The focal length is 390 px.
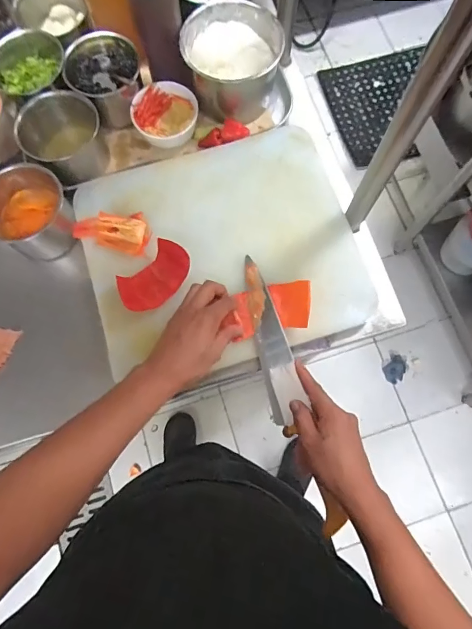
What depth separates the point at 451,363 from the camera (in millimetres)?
1359

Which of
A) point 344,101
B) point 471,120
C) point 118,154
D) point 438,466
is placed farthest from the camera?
point 344,101

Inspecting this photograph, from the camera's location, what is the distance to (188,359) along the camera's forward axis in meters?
0.467

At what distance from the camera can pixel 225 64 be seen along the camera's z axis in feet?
2.157

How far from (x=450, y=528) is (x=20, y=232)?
1.467 metres

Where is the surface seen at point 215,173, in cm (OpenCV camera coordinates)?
(-3.1, -22.1, 60.7)

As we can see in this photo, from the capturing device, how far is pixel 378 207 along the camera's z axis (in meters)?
1.565

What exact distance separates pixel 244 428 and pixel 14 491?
1081 millimetres

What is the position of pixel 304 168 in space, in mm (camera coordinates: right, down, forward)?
(105, -223, 590)

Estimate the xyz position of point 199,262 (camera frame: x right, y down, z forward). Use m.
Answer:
(-0.055, -0.081, 0.598)

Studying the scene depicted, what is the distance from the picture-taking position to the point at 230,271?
59.1cm

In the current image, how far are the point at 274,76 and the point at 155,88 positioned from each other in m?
0.196

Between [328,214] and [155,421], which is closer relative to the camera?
[328,214]

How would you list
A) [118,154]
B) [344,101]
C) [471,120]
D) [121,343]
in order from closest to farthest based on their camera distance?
[121,343]
[118,154]
[471,120]
[344,101]

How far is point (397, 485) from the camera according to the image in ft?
4.322

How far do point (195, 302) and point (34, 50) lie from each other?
496 mm

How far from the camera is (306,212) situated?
0.584 metres

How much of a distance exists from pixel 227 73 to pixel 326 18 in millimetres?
1248

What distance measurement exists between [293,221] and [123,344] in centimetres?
30.9

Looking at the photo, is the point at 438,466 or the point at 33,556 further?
the point at 438,466

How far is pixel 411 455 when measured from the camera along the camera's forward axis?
133.2 centimetres

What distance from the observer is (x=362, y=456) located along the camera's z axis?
0.456m
